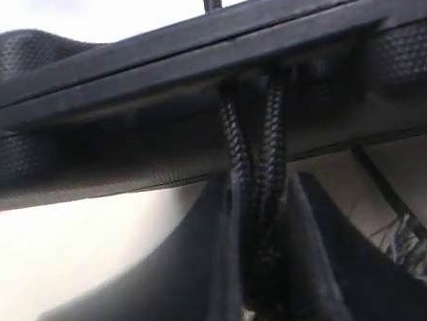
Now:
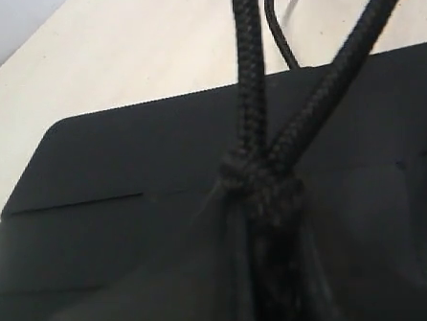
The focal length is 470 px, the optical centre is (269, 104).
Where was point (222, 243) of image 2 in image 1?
on the gripper
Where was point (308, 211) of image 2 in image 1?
on the gripper
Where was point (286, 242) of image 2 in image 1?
on the gripper
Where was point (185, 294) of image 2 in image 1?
on the gripper
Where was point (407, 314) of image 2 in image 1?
on the gripper
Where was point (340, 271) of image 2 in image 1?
on the gripper
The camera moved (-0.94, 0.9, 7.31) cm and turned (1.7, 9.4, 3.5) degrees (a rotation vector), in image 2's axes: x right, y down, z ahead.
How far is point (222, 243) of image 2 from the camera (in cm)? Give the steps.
Same point in image 1: it moves with the camera, so can't triangulate
Depth ≈ 8.1 cm
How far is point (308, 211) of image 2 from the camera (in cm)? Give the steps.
Same point in image 1: it moves with the camera, so can't triangulate
Depth ≈ 9.5 cm
